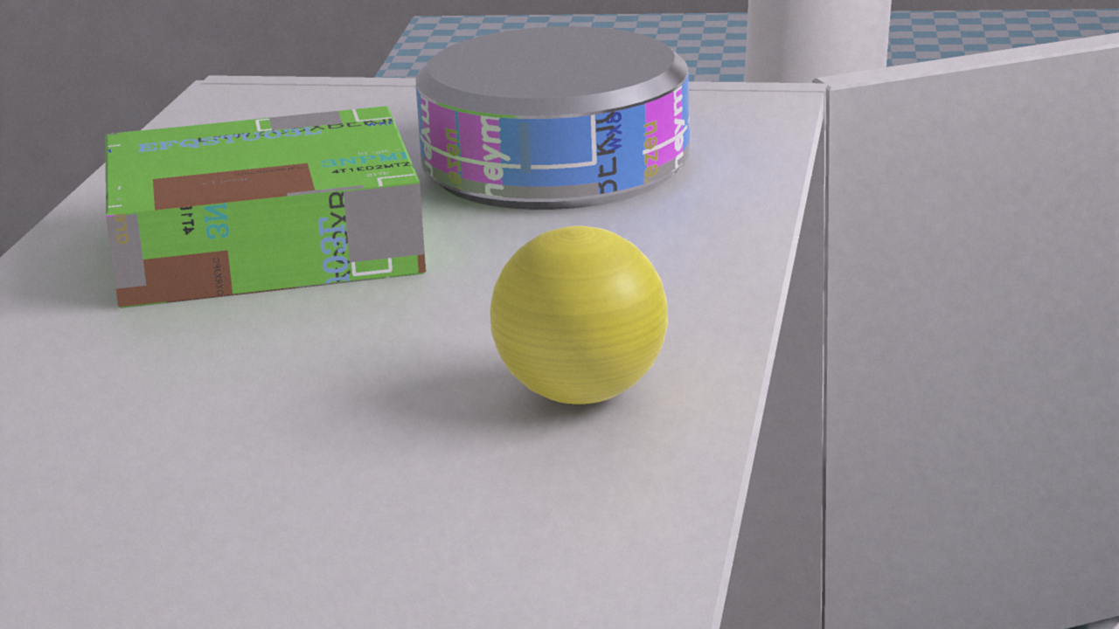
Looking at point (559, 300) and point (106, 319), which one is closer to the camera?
point (559, 300)

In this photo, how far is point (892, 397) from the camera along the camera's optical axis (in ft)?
2.599

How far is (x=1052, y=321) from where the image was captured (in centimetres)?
80.5

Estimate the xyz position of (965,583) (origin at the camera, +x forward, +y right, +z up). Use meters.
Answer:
(0.837, 0.161, -0.106)

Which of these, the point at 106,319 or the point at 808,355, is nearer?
the point at 106,319

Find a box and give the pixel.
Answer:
(260, 206)

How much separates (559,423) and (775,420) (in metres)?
0.292

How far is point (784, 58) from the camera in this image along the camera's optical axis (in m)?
0.913

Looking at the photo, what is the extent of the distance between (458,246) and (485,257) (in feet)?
0.040

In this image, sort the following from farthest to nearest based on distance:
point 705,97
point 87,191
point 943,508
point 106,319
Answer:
point 943,508
point 705,97
point 87,191
point 106,319

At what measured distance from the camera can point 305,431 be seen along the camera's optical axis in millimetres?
506

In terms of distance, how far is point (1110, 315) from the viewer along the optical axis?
0.813 metres

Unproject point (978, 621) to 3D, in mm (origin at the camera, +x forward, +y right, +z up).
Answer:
(847, 168, -123)

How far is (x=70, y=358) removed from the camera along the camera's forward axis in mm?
551

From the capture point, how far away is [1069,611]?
2.826 feet

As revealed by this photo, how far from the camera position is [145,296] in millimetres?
580

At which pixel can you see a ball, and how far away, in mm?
(579, 314), 488 mm

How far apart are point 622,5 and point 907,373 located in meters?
2.376

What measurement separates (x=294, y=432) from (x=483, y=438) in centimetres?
4.6
